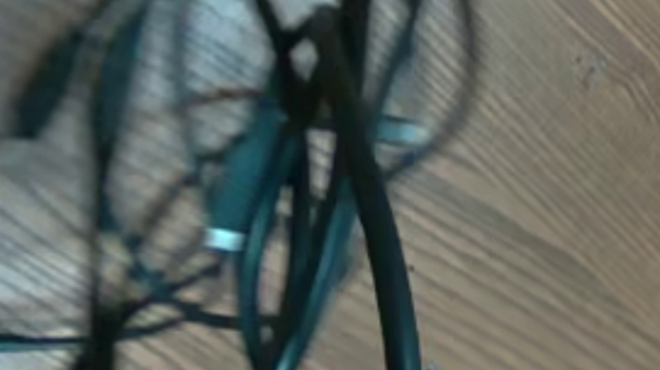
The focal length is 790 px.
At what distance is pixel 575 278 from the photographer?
41.5cm

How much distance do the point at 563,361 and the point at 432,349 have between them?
8.4cm

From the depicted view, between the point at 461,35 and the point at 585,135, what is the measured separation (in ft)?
0.295

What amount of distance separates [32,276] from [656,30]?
12.21 inches

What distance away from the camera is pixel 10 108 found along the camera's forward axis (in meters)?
0.306

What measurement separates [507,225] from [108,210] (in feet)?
0.616

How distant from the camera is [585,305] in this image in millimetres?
422

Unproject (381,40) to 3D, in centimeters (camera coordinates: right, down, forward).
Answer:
(2.3, -6.3, 34.3)

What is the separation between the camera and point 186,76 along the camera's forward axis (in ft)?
1.057

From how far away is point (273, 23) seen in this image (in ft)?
1.070

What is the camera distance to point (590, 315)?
1.394ft

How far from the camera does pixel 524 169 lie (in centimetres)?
38.5

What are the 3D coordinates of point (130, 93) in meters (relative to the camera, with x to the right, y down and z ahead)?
(-0.077, -0.036, 0.318)

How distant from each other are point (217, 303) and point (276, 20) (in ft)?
0.408

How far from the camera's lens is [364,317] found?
380 mm

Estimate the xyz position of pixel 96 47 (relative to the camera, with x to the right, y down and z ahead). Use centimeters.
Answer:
(-8.7, -5.2, 30.9)

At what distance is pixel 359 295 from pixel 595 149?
142 mm

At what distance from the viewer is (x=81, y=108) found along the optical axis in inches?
12.35
